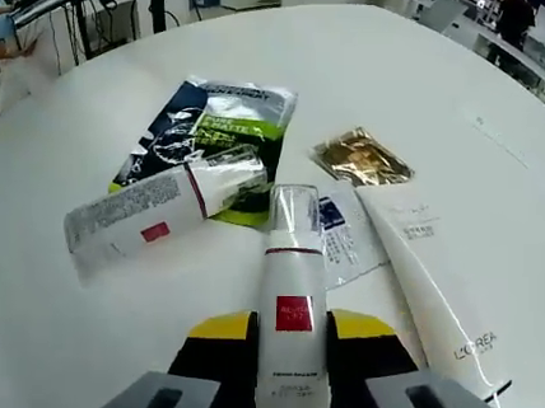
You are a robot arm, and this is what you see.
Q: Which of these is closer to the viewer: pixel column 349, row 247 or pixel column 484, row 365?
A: pixel column 484, row 365
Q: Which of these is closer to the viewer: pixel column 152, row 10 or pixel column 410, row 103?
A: pixel column 410, row 103
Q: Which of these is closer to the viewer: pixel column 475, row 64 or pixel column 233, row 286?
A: pixel column 233, row 286
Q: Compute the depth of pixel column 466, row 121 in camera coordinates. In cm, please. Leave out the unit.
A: 26.9
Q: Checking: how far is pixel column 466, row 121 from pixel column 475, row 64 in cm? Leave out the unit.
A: 42.6
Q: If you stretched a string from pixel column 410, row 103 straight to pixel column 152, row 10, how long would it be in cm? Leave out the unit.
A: 63.6
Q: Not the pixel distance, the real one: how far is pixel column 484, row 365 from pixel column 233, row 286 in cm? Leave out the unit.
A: 14.0
